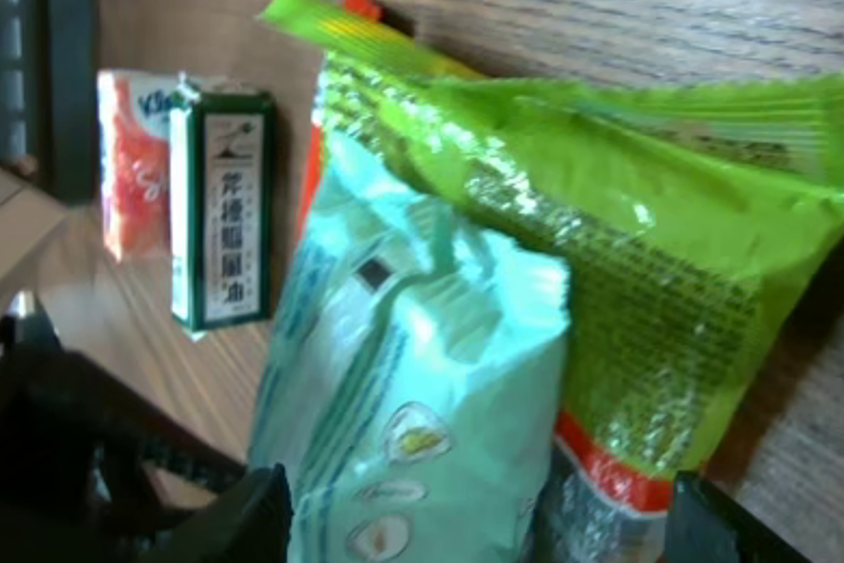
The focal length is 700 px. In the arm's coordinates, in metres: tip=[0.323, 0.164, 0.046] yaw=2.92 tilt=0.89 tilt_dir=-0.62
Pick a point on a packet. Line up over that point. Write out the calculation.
Packet: pixel (409, 389)
Where the gripper would land: (648, 431)
Error right in the image ≈ -0.022 m
Error up in the image ≈ 0.009 m
Image right, in the arm's axes = (cos(yaw), sin(yaw)) = (cos(2.92), sin(2.92)) = (-0.976, 0.220)
Image up, in the arm's axes = (-sin(yaw), cos(yaw)) = (-0.220, -0.976)
Move = error right × image right + error up × image up = -0.022 × (-0.976, 0.220) + 0.009 × (-0.220, -0.976) = (0.019, -0.014) m
Goal = tip + move = (0.323, 0.164) + (0.019, -0.014) = (0.342, 0.150) m
Length of the move = √(0.019² + (-0.014)²) = 0.024 m
Lined up before the move (within 0.02 m)? 0.024 ≥ 0.02, so no
